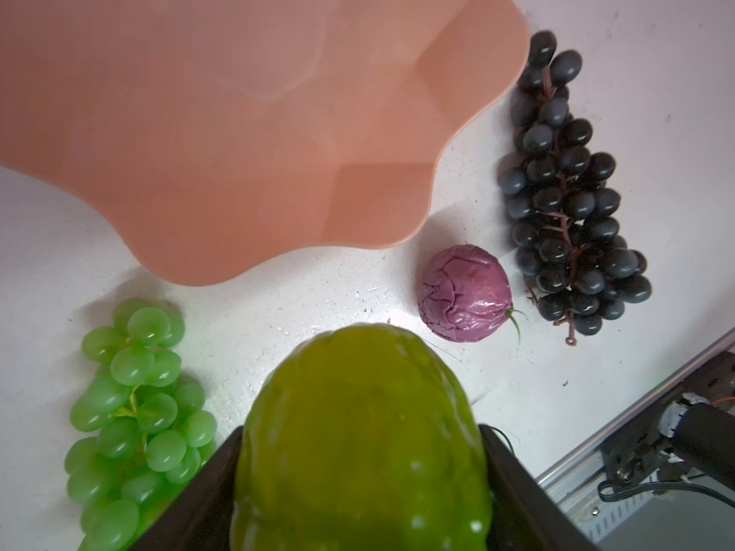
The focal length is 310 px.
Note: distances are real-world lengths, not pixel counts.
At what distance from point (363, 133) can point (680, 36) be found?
0.986ft

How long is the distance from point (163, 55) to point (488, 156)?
0.681ft

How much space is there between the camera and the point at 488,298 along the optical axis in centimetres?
18.8

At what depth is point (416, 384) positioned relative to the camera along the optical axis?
7.3 cm

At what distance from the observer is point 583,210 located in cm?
20.4

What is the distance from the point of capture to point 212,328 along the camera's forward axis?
19.1cm

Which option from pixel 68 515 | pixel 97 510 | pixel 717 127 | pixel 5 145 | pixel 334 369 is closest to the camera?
pixel 334 369

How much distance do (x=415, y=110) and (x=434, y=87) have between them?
1.5 centimetres

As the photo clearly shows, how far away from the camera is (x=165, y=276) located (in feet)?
0.380

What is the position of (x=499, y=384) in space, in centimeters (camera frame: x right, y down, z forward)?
(11.4, 8.9, 27.4)

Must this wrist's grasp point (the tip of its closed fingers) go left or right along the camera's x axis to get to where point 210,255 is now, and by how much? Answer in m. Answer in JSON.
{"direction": "left", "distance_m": 0.062}

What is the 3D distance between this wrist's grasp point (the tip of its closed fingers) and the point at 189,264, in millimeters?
90

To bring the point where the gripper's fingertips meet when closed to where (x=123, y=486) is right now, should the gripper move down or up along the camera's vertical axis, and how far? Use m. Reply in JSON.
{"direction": "down", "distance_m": 0.051}

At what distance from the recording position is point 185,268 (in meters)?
0.120

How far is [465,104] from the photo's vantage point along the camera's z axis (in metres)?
0.158

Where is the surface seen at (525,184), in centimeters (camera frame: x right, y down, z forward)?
(11.2, -6.1, 22.2)

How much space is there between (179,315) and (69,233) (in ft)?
0.221

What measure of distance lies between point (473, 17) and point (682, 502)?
577mm

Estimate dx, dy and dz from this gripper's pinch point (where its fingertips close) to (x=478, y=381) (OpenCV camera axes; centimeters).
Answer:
(9.8, 3.4, 17.2)

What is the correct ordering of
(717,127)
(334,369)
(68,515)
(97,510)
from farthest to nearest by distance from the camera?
(717,127)
(68,515)
(97,510)
(334,369)

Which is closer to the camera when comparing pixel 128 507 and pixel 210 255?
pixel 210 255

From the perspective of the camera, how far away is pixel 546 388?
11.57 inches

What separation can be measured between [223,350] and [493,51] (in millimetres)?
219

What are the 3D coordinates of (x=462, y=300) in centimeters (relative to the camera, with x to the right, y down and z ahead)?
(5.7, 1.4, 18.8)

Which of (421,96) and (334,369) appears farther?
(421,96)

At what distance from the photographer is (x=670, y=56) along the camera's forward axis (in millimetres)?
264

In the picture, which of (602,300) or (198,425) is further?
(602,300)
